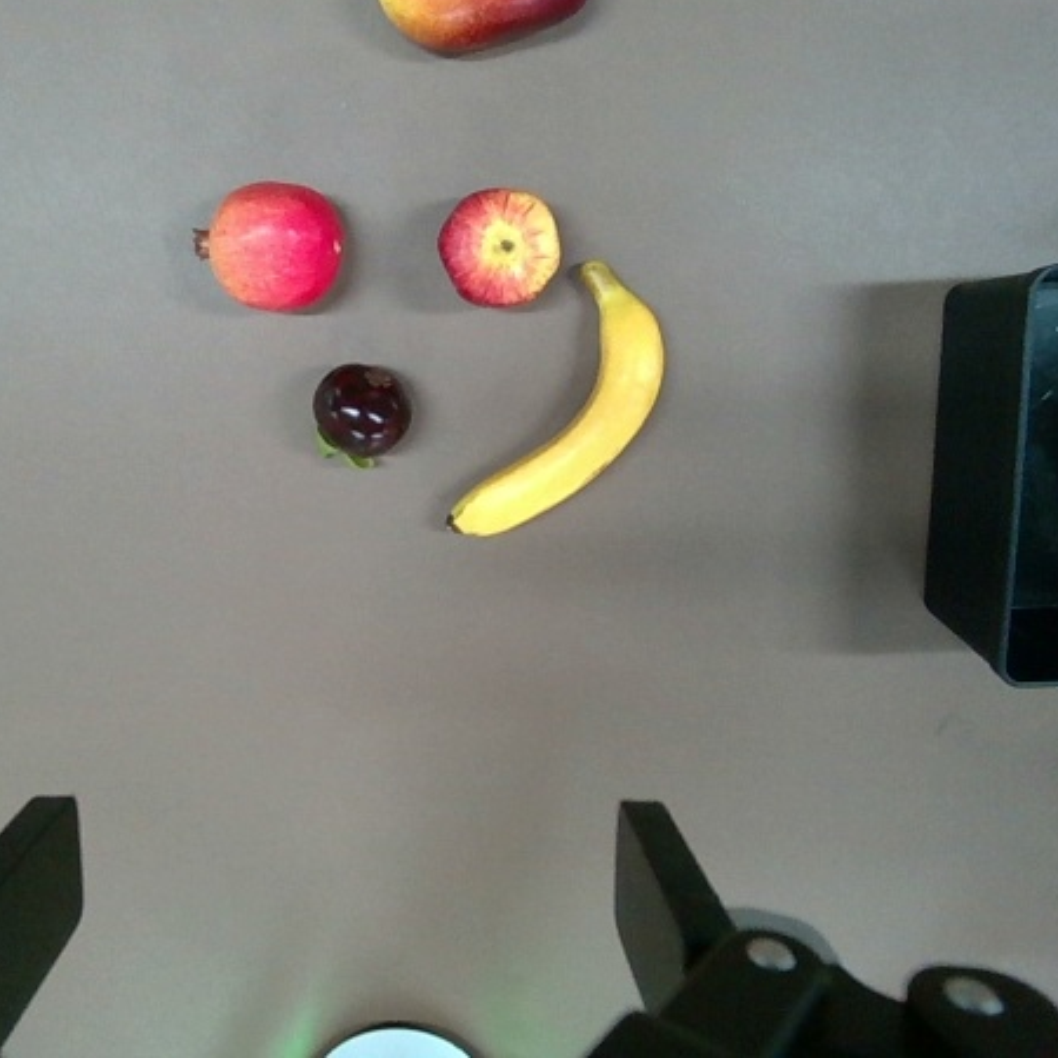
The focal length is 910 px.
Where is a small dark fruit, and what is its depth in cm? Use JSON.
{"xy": [363, 412], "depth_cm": 55.2}
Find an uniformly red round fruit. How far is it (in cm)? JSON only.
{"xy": [273, 236], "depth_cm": 51.6}
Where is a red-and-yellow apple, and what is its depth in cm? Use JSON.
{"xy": [499, 236], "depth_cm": 51.6}
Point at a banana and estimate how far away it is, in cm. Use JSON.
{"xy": [556, 469], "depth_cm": 57.3}
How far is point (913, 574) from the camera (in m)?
0.621
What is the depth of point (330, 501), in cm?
62.1
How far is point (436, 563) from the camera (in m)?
0.629
